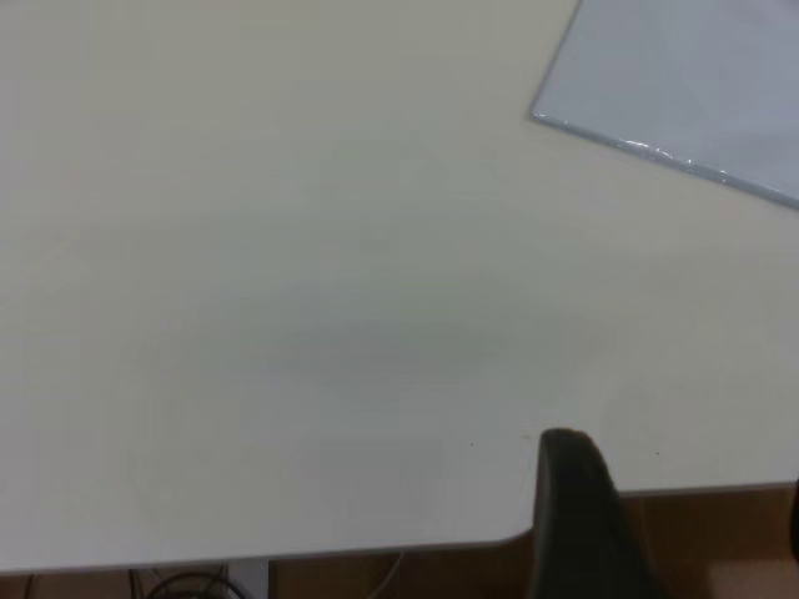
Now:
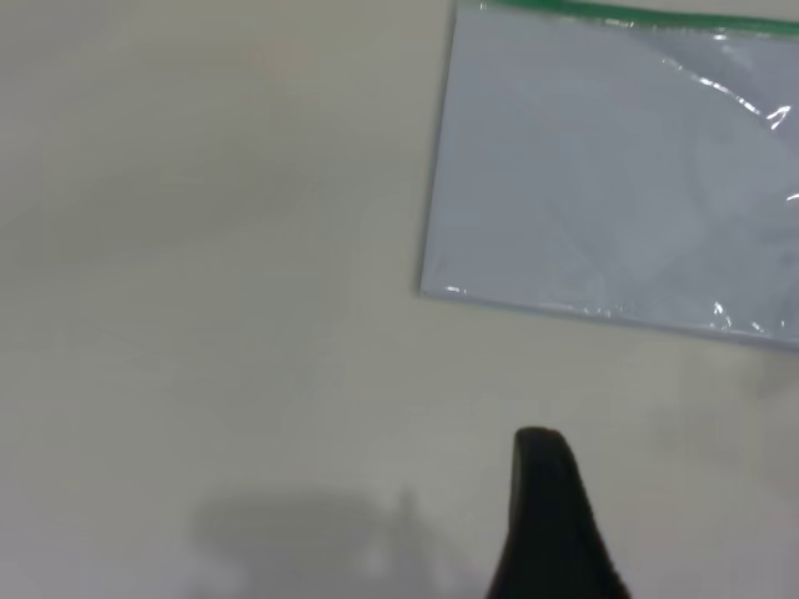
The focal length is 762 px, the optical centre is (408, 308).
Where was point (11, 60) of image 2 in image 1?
out of view
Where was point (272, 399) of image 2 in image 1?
[391, 159]
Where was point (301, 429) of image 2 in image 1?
[408, 185]
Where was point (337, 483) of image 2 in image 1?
[427, 228]
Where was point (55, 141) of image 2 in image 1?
out of view
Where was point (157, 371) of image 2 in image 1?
[309, 120]
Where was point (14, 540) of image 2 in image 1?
[170, 203]
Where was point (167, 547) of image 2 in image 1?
[282, 237]
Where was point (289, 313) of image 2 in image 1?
[420, 105]
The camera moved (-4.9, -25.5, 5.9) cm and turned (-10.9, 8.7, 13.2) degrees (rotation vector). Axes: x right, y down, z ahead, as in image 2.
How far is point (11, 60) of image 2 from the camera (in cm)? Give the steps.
In image 1: out of view, so can't triangulate
Estimated depth: about 51.0 cm
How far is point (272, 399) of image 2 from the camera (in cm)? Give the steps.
In image 1: (391, 159)
Lens distortion: small
Without the rotation = (391, 159) rotated by (10.9, -8.7, -13.2) degrees = (216, 20)
Parallax in y = 20 - 399 = -379 px
Pixels from centre = 20 - 308 = -288 px
Depth = (focal length * move down - pixels from centre * move ahead) / parallax = (762 * (-25.5) - (-288) * 5.9) / (-379) = (-19431 - (-1699.2)) / (-379) = -17731.8 / (-379) = 46.8 cm
